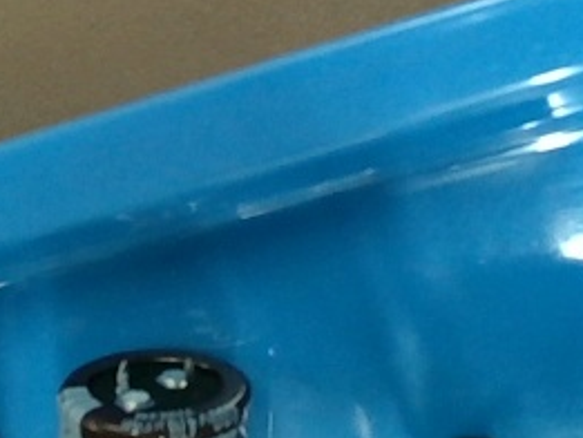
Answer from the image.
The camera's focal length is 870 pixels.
**Between pixel 199,115 and pixel 414,363, what's the distance?
A: 126 mm
B: 61 mm
C: 88 mm**
B: 61 mm

**What's the z-distance of pixel 309,327 from the camera?
A: 50 mm
B: 86 mm
C: 149 mm**
C: 149 mm

**Is pixel 414,363 more distant from the camera than 200 mm?
A: No
B: Yes**
A: No

